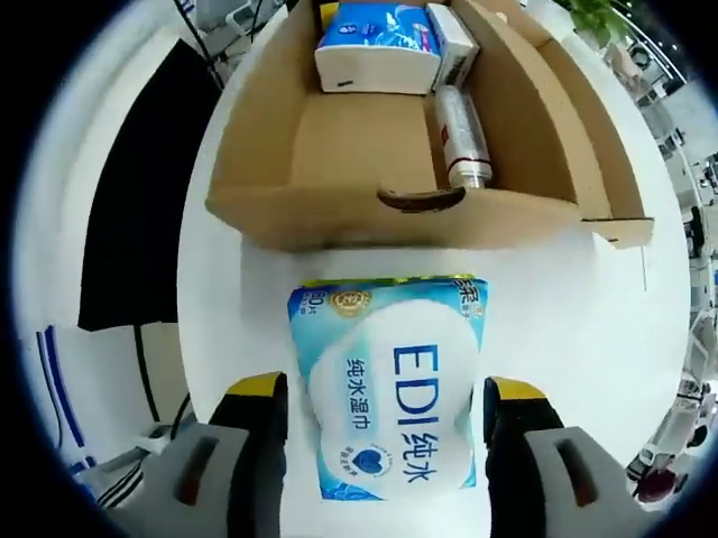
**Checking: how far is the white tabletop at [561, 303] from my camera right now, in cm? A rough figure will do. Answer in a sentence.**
The white tabletop at [561, 303] appears at a camera distance of 16 cm.

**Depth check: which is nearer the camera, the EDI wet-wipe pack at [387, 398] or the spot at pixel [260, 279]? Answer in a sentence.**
Between the EDI wet-wipe pack at [387, 398] and the spot at pixel [260, 279], the one that comes first in depth is the EDI wet-wipe pack at [387, 398].

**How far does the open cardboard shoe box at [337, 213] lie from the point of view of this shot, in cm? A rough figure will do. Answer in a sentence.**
The open cardboard shoe box at [337, 213] sits 9 cm from the camera.

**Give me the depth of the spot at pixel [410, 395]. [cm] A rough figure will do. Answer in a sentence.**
The distance from the camera to the spot at pixel [410, 395] is 9 cm.

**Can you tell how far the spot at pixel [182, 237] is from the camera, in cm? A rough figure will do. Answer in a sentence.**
The spot at pixel [182, 237] has a depth from the camera of 15 cm.

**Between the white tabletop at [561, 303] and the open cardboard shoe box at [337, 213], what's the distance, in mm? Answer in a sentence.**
The distance from the white tabletop at [561, 303] to the open cardboard shoe box at [337, 213] is 202 mm.

